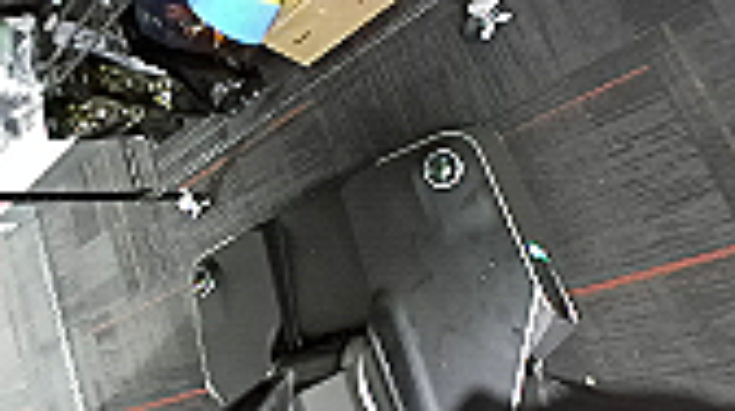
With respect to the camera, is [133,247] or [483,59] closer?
[483,59]

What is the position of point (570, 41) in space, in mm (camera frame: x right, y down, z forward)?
(397, -310, 703)

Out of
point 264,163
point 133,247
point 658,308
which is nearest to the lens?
point 658,308

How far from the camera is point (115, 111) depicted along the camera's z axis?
749mm

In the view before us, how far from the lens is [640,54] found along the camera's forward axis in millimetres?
654

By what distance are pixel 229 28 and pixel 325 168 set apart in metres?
0.479

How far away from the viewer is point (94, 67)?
0.670m

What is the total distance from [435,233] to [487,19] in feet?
1.446

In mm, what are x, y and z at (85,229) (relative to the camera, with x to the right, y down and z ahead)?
(-1059, 80, 1482)

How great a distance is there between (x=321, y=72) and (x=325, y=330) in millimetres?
628

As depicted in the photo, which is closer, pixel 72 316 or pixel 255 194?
pixel 255 194

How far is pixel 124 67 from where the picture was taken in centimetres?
70.7

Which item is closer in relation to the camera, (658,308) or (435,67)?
(658,308)

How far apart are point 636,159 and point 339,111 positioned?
62.1cm

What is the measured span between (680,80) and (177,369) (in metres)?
1.502

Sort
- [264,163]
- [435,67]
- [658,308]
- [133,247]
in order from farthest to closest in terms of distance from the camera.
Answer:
[133,247] > [264,163] > [435,67] > [658,308]

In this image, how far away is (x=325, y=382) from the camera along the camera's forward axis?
45.3cm

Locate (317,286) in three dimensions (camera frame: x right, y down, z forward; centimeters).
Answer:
(-7.0, 13.8, 67.9)

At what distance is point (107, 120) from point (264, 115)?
39.1 cm

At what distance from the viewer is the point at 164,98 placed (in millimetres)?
759

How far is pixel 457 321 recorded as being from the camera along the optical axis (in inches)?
20.31

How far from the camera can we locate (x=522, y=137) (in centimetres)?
75.2

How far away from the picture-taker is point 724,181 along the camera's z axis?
24.04 inches
